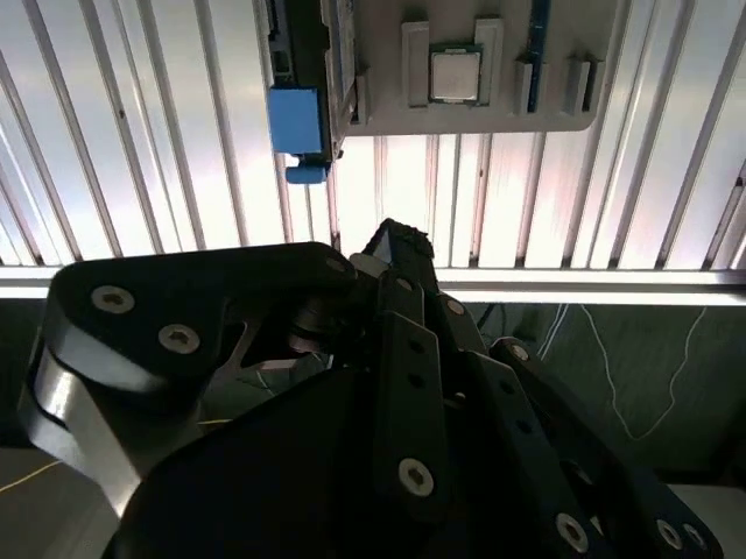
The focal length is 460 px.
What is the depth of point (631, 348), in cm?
151.1
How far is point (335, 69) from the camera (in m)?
0.199
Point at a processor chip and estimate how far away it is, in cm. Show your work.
Position in the image: (455, 72)
Endpoints: (429, 73), (479, 73)
Apparent span = 479 - 429 = 50 px
Actual span ~ 3.3 cm
Depth = focal length * actual span / apparent span = 460 * 3.3 / 50 = 30.4 cm
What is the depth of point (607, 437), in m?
0.097
